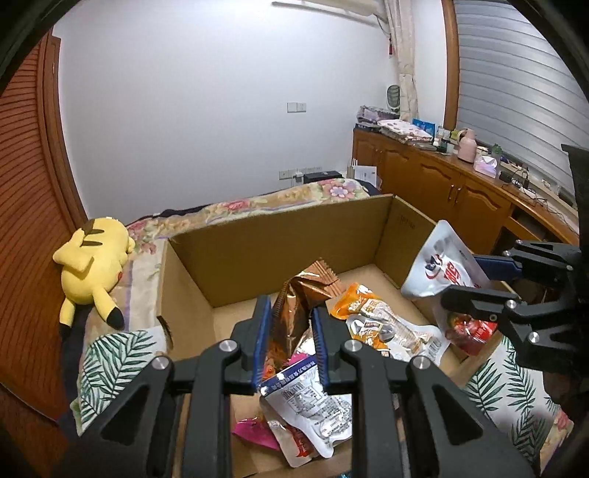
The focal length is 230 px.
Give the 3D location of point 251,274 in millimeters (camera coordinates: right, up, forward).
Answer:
(-52, -37, 278)

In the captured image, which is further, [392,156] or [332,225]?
[392,156]

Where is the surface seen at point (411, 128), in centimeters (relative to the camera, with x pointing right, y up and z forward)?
(91.1, 89.3, 140.0)

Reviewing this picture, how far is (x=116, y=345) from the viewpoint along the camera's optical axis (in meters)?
0.218

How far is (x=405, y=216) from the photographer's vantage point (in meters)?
0.280

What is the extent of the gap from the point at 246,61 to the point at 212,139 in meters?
0.668

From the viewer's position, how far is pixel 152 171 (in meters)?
1.432

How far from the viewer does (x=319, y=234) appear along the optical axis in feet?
0.931

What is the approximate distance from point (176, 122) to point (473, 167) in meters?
2.065

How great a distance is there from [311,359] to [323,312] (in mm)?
105

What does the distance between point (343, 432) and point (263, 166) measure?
1.886 m

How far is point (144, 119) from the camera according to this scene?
3.872ft

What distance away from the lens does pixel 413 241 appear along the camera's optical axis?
27.4 centimetres

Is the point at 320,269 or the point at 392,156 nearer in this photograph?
the point at 320,269

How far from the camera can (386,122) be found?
1.493m

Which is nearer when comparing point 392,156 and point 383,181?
point 392,156

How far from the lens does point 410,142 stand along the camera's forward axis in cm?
134.4

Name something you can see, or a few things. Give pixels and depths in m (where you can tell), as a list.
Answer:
- yellow plush toy (92, 268)
- nutrition label (309, 408): 0.142 m
- white pouch (441, 265): 0.126 m
- copper foil snack bag (299, 294): 0.111 m
- pink wrapper (254, 430): 0.144 m
- open cardboard box (279, 235): 0.263 m
